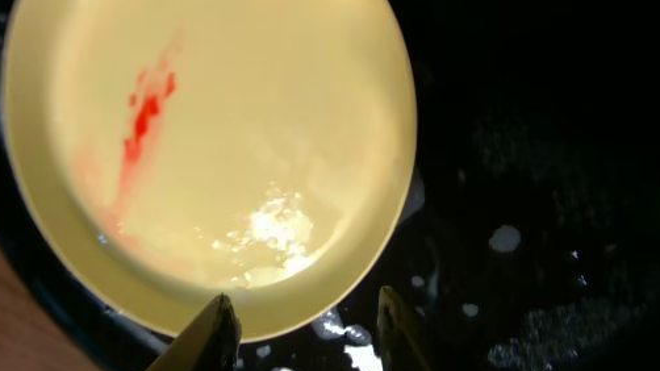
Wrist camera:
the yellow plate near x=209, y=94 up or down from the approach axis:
up
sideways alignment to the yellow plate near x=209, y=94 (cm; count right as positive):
-3.7
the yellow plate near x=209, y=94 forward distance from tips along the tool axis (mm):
106
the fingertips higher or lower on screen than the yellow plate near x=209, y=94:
lower
